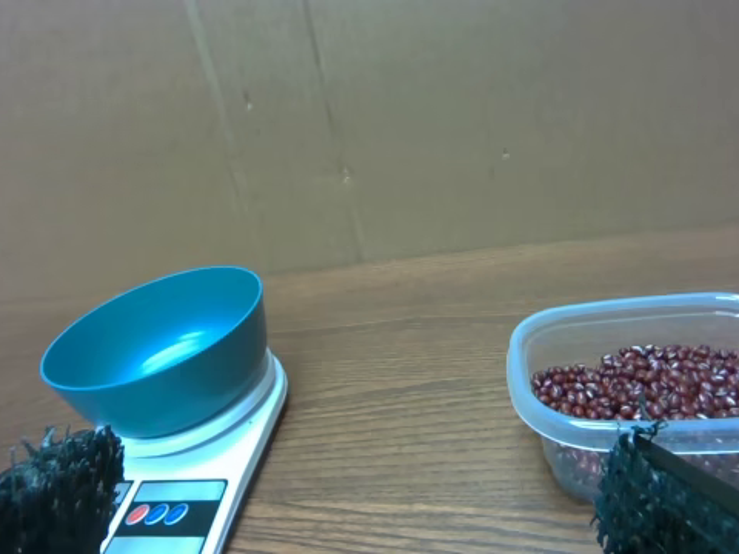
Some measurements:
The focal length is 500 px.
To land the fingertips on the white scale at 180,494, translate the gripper 122 mm to the left, 194 mm down and 163 mm forward.
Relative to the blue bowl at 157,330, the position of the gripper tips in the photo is lower.
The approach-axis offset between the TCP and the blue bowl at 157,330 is 316 mm.
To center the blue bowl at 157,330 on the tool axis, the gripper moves 191 mm to the left and 161 mm down.
